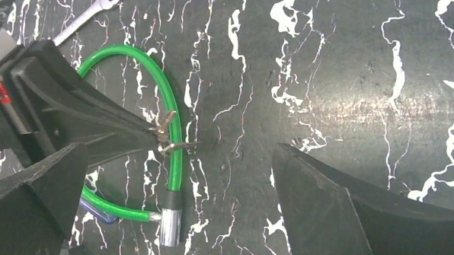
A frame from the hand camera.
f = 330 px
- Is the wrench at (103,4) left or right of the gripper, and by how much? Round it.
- From here, 10 cm left.
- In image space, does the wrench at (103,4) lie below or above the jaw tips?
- In the photo, the wrench at (103,4) is above the jaw tips.
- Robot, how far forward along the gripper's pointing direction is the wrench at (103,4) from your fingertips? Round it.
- Approx. 31 cm.
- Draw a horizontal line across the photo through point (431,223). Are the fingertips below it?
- No.
